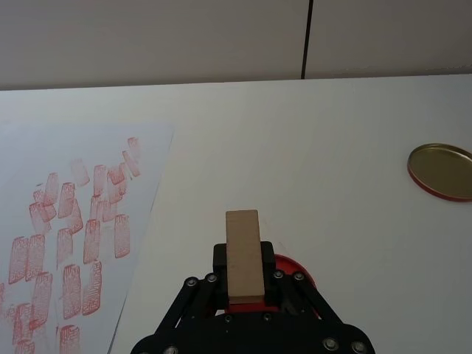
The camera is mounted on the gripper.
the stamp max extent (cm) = 4.8
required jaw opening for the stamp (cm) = 1.8
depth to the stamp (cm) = 15.2
